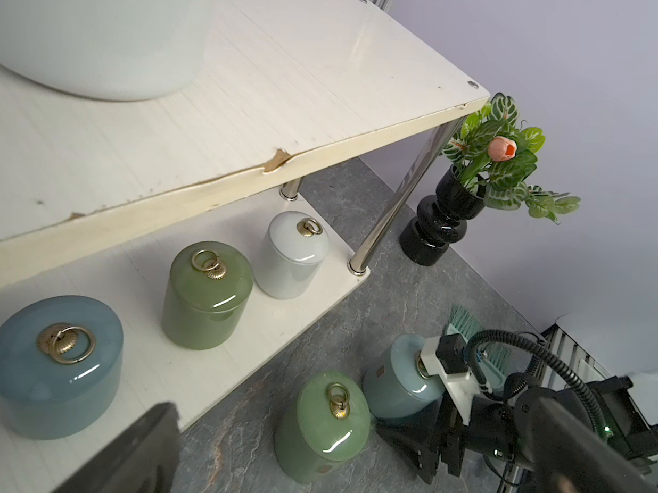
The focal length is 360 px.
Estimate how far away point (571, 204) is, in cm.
51.9
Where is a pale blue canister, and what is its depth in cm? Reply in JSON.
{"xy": [52, 364], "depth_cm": 23.4}
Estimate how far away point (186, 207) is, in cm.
11.8
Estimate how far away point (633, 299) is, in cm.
68.3
